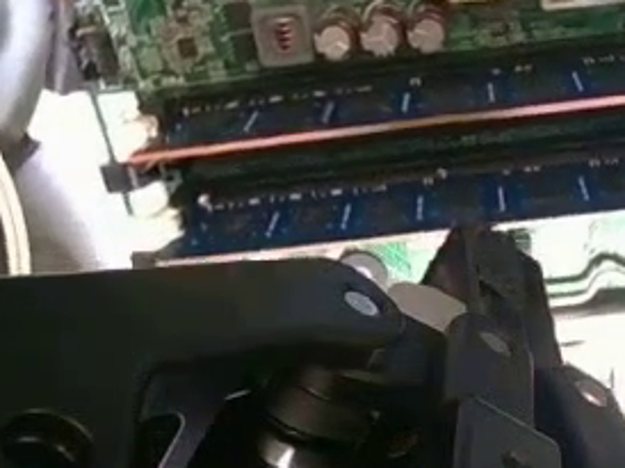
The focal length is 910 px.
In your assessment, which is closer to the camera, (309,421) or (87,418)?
(87,418)

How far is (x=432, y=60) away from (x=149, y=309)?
10.7cm

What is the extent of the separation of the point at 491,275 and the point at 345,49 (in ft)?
0.206

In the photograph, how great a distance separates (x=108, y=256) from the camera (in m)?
0.232

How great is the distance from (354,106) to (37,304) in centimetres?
10.0

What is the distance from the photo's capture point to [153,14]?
0.195m

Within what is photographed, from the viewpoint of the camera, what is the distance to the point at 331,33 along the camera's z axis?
0.585 ft

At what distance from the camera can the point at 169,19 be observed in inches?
7.69

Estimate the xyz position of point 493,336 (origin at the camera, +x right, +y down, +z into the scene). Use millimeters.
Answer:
(24, 13, 116)

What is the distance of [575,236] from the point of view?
0.664 ft

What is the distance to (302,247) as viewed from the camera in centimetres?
17.7

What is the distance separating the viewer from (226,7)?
0.629ft

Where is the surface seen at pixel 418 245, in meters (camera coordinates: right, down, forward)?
(0.025, 0.003, 0.207)

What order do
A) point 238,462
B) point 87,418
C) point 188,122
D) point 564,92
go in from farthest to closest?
point 188,122, point 564,92, point 238,462, point 87,418

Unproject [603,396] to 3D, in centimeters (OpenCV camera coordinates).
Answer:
(3.9, 2.2, 11.5)

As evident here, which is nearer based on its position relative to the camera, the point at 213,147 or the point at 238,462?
the point at 238,462

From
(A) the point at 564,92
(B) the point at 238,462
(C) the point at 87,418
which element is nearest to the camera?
(C) the point at 87,418

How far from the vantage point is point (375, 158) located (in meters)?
0.193

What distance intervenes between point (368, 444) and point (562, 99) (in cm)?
8.2

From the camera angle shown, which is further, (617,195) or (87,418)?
(617,195)

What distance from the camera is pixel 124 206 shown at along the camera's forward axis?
0.736 ft

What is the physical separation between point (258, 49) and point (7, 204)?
0.235 ft
